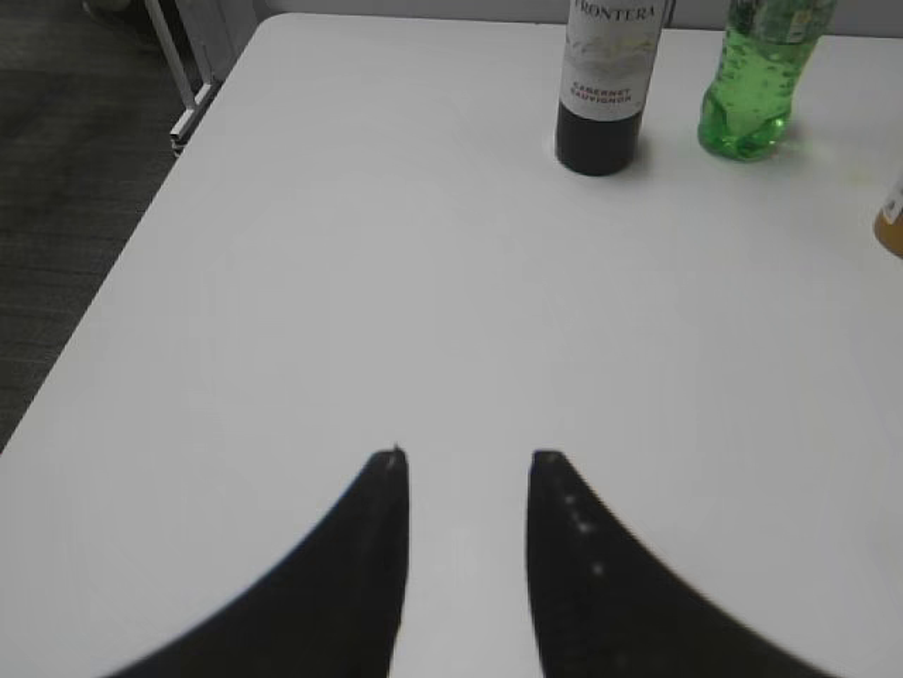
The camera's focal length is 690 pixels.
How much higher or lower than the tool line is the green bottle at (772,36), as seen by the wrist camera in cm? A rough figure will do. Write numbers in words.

Up by nine centimetres.

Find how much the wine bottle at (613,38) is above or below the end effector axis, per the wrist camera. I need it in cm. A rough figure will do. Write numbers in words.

Up by eight centimetres.

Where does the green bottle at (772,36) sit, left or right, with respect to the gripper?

Right.

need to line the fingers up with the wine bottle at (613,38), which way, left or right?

Right.

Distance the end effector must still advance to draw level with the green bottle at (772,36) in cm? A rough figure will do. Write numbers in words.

Thirty-nine centimetres.

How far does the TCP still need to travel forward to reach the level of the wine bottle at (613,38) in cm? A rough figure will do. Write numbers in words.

Thirty-six centimetres.

